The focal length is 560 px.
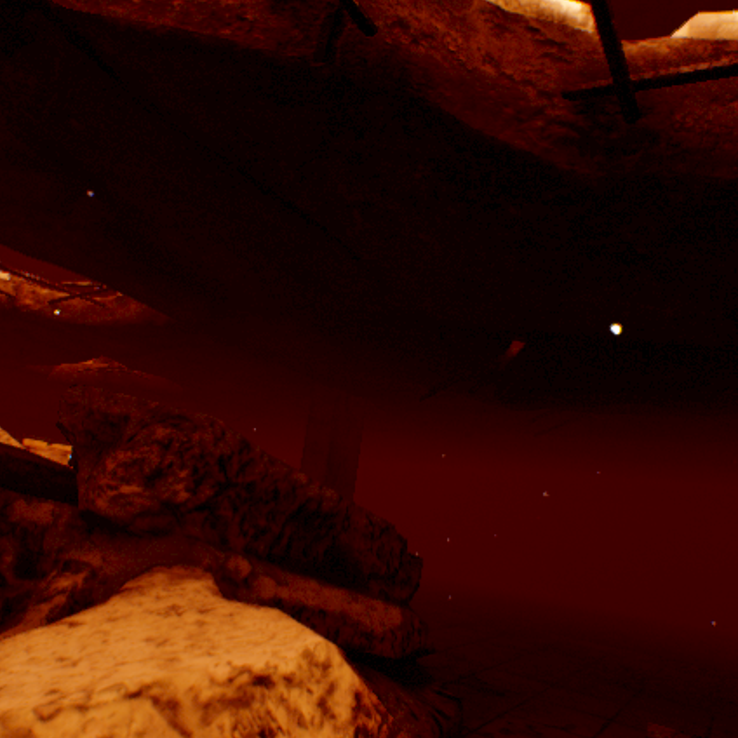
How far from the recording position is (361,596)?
2469 mm

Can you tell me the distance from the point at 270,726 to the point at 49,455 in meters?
4.40

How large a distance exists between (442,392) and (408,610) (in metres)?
3.52

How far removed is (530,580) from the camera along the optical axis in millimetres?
11987

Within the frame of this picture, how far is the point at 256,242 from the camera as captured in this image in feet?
9.49

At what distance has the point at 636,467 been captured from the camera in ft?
32.6

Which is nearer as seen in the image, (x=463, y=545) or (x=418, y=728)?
(x=418, y=728)

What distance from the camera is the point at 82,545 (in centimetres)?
210

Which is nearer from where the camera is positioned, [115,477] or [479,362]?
[115,477]

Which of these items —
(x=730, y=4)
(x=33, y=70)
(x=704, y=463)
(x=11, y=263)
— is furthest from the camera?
(x=11, y=263)

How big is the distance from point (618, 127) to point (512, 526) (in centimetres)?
1217

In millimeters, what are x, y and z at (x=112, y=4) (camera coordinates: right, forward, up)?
(-660, 1497, 934)

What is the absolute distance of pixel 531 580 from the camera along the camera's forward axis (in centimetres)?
1196

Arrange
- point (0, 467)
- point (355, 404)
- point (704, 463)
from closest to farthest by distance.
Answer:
point (0, 467), point (355, 404), point (704, 463)

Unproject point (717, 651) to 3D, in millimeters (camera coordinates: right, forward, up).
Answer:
(4690, 7219, -3809)

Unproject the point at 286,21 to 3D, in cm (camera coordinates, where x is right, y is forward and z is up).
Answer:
(-20, 143, 85)

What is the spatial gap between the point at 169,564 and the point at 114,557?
0.23 m

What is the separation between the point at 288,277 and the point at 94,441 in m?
1.47

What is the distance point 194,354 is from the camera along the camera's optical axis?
243 inches

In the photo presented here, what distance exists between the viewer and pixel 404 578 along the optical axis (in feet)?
9.16

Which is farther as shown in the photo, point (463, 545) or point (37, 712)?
point (463, 545)

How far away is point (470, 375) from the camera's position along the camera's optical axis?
3.99m

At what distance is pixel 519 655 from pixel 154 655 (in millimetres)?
5155
